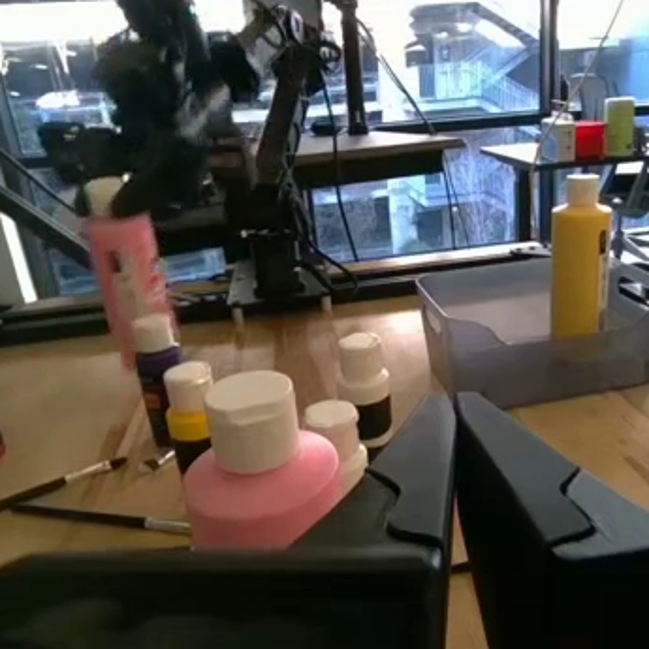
What's the forward offset of the yellow bottle at pixel (582, 222) from the fingertips along the tool axis, in inches? No need to be exact. Return JSON. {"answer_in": 15}
tool tip to the pink bottle at pixel (260, 482), distance please
(in inches) No need to be exact. Return JSON. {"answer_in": 4}
Are the gripper and the yellow bottle at pixel (582, 222) aligned to within 2 in? Return JSON. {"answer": false}
What's the straight-line gap from fingertip to the paintbrush at pixel (104, 467), in inches? No need to be exact. Return JSON. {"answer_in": 17}
